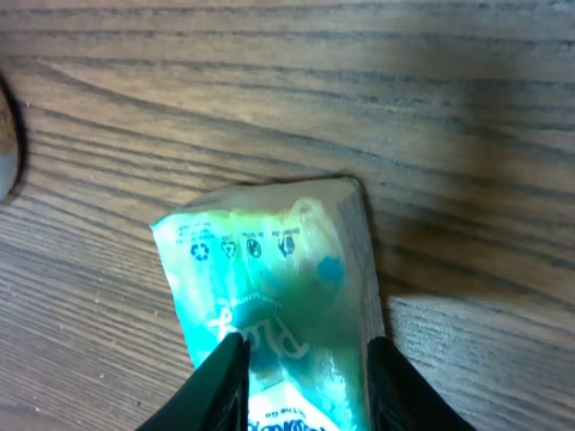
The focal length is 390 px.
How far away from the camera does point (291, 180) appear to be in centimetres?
11.1

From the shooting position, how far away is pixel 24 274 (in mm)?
170

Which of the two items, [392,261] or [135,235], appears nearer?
[392,261]

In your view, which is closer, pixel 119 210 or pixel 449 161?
pixel 449 161

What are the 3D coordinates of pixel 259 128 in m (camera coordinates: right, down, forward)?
(-0.008, -0.024, 0.110)

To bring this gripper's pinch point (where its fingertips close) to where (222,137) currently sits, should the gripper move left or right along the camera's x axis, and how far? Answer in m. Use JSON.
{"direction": "left", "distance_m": 0.026}

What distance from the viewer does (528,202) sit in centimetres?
8.9

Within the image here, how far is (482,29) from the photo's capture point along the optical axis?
8.3cm

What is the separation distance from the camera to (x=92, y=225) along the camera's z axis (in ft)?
0.479

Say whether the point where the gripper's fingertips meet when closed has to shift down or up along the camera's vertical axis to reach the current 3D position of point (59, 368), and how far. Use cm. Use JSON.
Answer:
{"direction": "down", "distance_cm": 3.4}

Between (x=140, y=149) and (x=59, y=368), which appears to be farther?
(x=59, y=368)

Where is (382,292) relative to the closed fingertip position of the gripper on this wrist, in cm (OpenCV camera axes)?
(2.0, -1.2, 1.5)

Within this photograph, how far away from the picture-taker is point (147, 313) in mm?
149

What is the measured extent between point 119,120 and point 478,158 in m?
0.108

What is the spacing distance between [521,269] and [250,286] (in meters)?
0.068

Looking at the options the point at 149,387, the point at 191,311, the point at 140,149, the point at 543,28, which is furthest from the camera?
the point at 149,387

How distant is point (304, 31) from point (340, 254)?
57mm

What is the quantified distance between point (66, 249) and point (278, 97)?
0.106 metres

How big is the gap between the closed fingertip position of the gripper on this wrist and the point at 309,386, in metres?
0.007

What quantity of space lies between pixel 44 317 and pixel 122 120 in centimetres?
10.1

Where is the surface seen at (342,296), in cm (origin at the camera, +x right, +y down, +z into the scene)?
(1.3, 1.8, 8.8)

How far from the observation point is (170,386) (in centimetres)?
15.6

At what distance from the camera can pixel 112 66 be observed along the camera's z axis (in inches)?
4.83

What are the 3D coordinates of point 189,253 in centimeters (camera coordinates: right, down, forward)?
(-2.3, 0.9, 9.6)

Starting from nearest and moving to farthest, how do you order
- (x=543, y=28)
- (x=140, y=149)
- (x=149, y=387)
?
(x=543, y=28) < (x=140, y=149) < (x=149, y=387)

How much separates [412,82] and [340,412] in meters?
0.080

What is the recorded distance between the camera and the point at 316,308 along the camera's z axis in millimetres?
88
